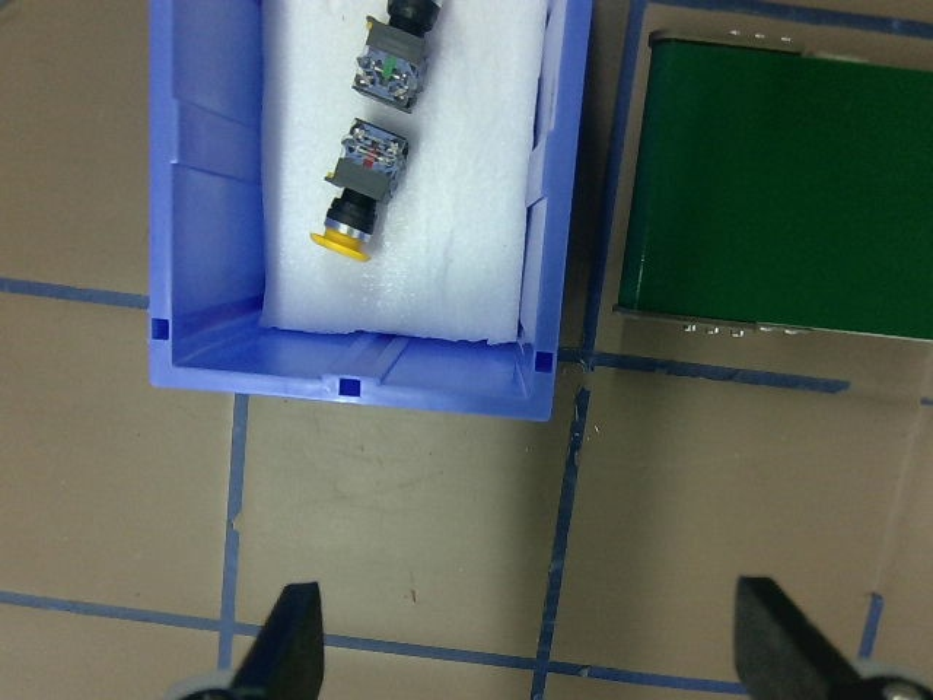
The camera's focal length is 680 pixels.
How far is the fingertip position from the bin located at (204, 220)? Estimated at 28.2 centimeters.
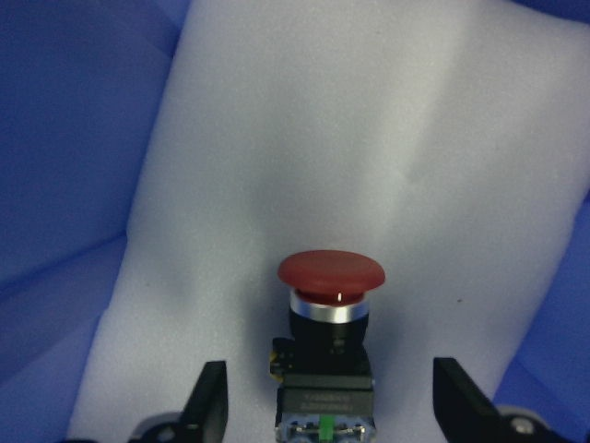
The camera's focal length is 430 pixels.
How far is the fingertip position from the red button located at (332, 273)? Estimated at 3.8 centimeters.
